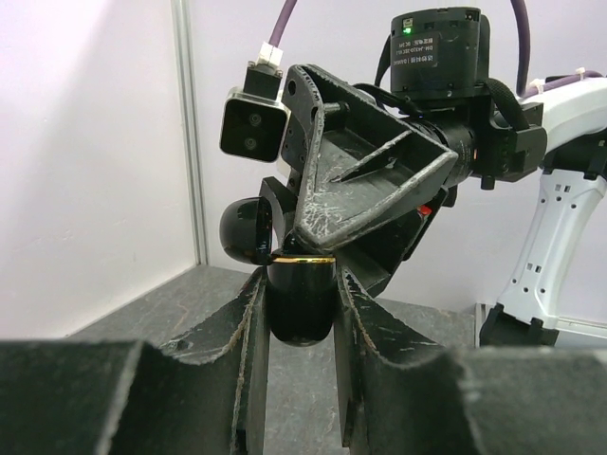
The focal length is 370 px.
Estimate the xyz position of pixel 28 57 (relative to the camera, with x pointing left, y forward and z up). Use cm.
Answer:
(46.3, 60.9, 28.5)

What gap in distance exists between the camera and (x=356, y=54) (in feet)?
2.49

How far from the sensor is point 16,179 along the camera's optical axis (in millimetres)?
613

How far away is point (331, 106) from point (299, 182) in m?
0.06

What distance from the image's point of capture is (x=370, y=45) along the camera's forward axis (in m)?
0.74

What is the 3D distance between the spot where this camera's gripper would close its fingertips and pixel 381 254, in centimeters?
6.7

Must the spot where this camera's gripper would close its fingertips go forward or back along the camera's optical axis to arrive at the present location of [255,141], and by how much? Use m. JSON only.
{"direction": "forward", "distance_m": 0.106}

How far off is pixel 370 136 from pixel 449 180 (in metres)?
0.09

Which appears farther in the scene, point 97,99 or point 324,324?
point 97,99

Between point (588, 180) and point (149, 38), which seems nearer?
point (588, 180)

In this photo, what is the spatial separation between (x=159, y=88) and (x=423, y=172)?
0.88 metres

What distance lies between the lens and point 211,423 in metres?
0.06

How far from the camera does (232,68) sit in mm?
879

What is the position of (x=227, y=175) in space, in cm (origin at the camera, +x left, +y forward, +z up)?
(21.2, 96.7, 13.9)

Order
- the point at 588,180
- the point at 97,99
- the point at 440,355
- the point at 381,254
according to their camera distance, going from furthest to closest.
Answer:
the point at 97,99 > the point at 588,180 > the point at 381,254 > the point at 440,355

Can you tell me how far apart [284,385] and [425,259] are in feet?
1.40

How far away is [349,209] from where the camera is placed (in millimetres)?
133

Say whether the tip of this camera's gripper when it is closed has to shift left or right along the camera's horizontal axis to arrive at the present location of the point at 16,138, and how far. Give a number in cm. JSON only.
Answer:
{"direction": "left", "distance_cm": 48.0}

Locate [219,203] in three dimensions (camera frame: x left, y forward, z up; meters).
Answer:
(0.240, 1.001, 0.070)

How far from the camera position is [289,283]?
0.12m

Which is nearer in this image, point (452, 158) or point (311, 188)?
point (311, 188)

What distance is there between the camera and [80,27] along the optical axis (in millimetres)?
679

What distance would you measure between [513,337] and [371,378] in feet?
1.59

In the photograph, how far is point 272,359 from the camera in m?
0.63

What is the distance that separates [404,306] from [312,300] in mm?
731

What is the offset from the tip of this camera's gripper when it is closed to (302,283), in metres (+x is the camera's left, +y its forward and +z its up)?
(0.000, -0.035, 0.002)

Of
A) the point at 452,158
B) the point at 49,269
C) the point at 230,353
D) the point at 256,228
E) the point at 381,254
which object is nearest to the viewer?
the point at 230,353
